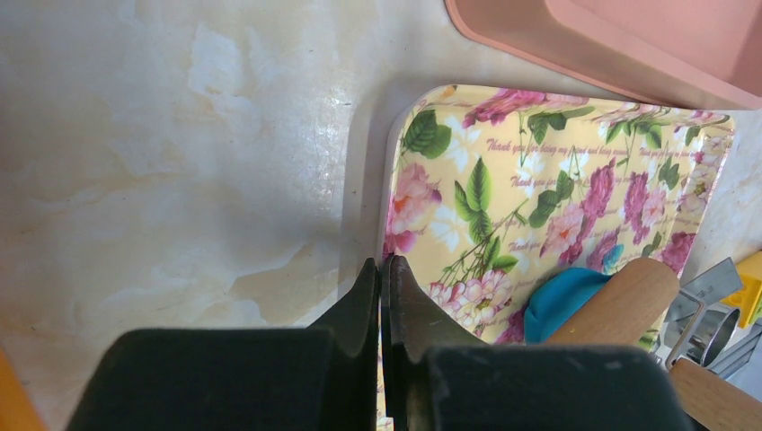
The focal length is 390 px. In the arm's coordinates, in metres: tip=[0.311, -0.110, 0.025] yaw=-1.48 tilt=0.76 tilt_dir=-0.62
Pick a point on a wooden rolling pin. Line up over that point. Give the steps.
Wooden rolling pin: pixel (625, 307)
Spot straight below the gripper: (374, 257)
Offset right in the image ≈ 0.120 m
Offset up in the image ≈ -0.039 m
Image right, in the arm's axes = (cos(yaw), sin(yaw)) = (cos(-1.48), sin(-1.48)) = (0.091, -0.996)
Image up, in the arm's axes = (-sin(yaw), cos(yaw)) = (0.996, 0.091)
Move = offset right × image right + offset up × image up = 0.120 × (0.091, -0.996) + (-0.039) × (0.996, 0.091) = (-0.028, -0.123) m
Target = tip + move = (0.311, -0.110) + (-0.028, -0.123) = (0.283, -0.233) m
Length of the move = √((-0.028)² + (-0.123)²) = 0.126 m
Lined up before moving (within 0.02 m)? 0.126 ≥ 0.02, so no
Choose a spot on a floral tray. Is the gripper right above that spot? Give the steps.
Floral tray: pixel (546, 183)
Spot straight below the gripper: (374, 257)
Offset right in the image ≈ 0.101 m
Offset up in the image ≈ 0.019 m
Image right, in the arm's axes = (cos(yaw), sin(yaw)) = (cos(-1.48), sin(-1.48)) = (0.091, -0.996)
Image up, in the arm's axes = (-sin(yaw), cos(yaw)) = (0.996, 0.091)
Move = offset right × image right + offset up × image up = 0.101 × (0.091, -0.996) + 0.019 × (0.996, 0.091) = (0.028, -0.099) m
Target = tip + move = (0.311, -0.110) + (0.028, -0.099) = (0.339, -0.209) m
Length of the move = √(0.028² + (-0.099)²) = 0.103 m
Lined up (within 0.02 m)? 0.103 ≥ 0.02, so no
